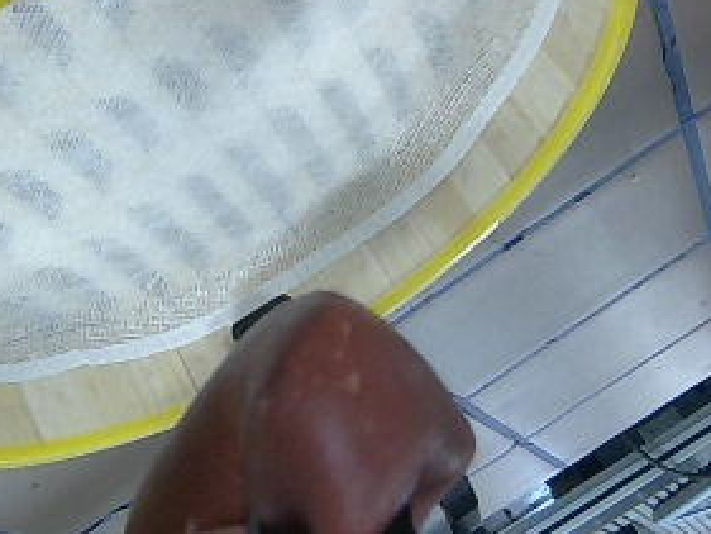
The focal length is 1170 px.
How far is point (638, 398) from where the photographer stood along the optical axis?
1257 millimetres

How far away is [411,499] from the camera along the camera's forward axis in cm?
15.7

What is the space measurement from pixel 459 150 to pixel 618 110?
0.315 meters

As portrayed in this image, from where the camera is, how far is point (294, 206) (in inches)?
14.41

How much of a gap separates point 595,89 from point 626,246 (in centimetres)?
53.9

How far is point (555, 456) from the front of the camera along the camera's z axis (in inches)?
50.74

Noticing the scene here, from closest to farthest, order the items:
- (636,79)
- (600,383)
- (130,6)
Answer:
1. (130,6)
2. (636,79)
3. (600,383)

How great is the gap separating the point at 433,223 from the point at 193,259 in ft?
0.250

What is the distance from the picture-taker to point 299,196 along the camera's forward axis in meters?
0.364

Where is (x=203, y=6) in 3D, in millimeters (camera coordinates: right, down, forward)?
(-35, -60, 264)

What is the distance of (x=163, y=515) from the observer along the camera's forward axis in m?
0.172

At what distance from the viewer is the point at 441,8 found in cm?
30.5

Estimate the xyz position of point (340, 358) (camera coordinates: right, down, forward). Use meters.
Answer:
(-0.002, 0.012, 0.159)

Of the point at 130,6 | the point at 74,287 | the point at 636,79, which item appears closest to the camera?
the point at 130,6

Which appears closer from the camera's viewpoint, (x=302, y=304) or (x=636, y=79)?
(x=302, y=304)

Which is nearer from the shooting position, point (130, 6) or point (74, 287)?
point (130, 6)

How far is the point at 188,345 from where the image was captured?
0.372 m

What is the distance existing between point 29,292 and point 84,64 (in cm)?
9.1

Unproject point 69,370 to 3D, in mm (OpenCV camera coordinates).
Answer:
(-86, 31, 350)

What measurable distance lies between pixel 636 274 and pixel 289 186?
0.598m

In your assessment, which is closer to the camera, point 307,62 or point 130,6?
point 130,6

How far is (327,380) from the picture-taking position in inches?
6.16

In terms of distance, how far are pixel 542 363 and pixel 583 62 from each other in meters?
0.686
